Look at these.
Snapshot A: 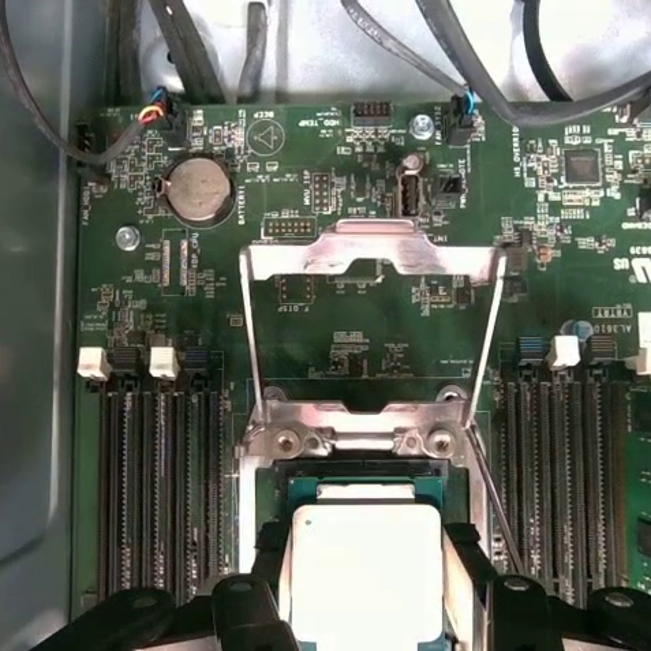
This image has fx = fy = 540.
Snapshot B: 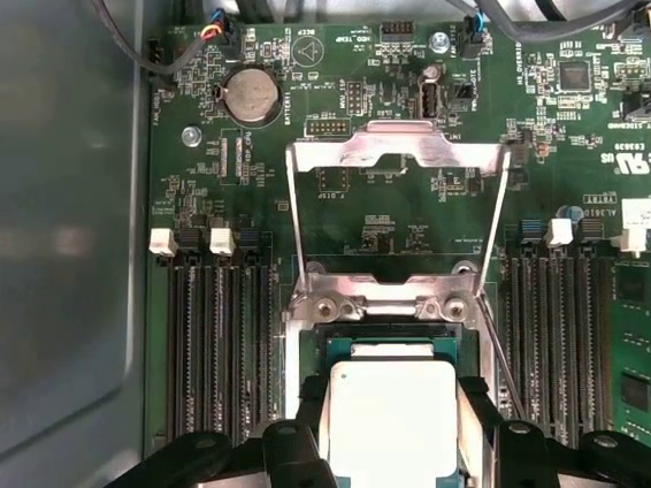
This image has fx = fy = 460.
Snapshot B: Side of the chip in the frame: right.
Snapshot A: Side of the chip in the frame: right.
